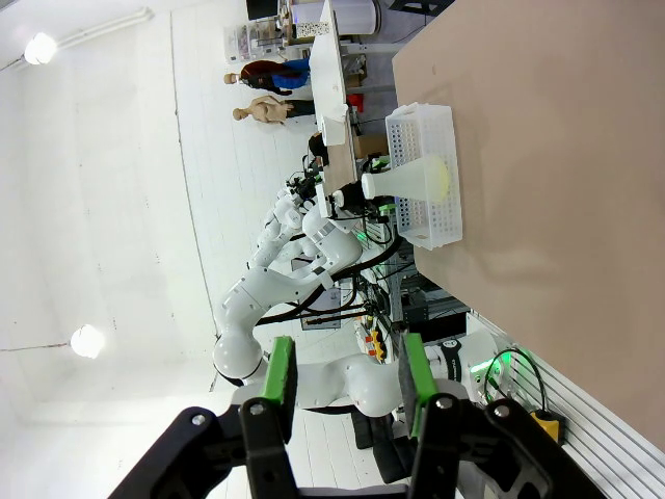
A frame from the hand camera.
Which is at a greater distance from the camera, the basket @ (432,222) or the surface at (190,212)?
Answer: The more distant is the surface at (190,212).
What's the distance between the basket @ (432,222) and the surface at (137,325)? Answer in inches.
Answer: Straight line: 199.8 in.
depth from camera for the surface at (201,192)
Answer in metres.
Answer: The depth is 4.530 m.
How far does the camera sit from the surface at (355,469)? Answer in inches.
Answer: Estimated at 113.5 in.
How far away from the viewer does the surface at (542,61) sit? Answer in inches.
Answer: I'd say 15.3 in.
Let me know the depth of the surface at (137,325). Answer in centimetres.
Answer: Around 470.6 cm.
